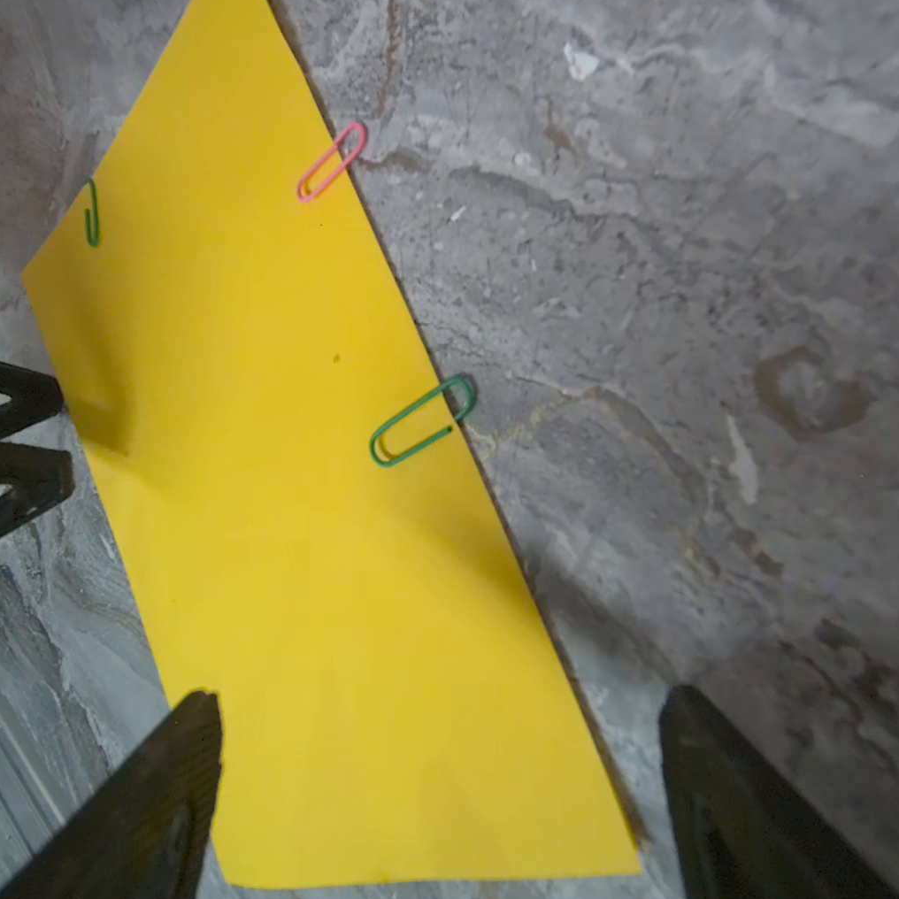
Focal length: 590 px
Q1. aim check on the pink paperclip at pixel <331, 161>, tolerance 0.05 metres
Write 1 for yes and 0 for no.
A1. 0

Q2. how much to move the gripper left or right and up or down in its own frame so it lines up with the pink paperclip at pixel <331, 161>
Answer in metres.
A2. Left: 0.028 metres and up: 0.070 metres.

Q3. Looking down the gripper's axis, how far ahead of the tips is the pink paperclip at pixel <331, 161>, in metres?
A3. Approx. 0.084 metres.

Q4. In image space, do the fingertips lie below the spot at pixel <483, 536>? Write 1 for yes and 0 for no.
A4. 1.

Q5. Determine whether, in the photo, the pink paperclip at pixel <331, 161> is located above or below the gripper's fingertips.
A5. Above.

